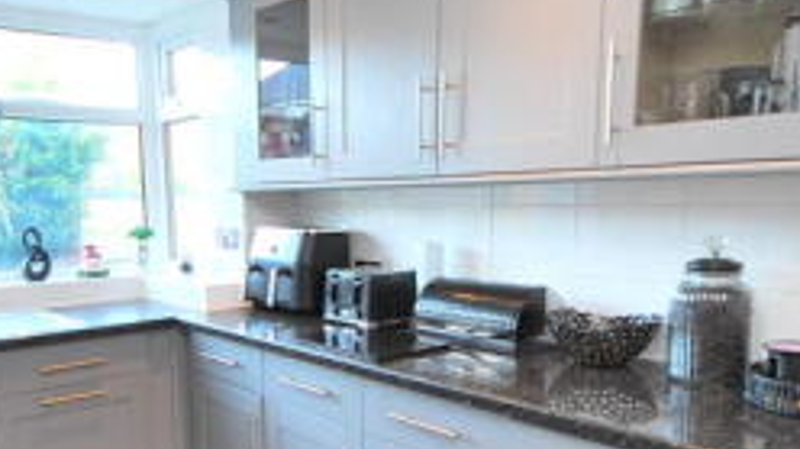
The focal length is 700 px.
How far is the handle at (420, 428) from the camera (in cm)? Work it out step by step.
Endpoints: (387, 415), (462, 437)
Physical size ≈ 19.9 cm
Apparent size = √((462 − 387)² + (437 − 415)²) = 78 px
Distance = focal length × physical size ÷ apparent size = 700 × 19.9 ÷ 78 = 178.6 cm
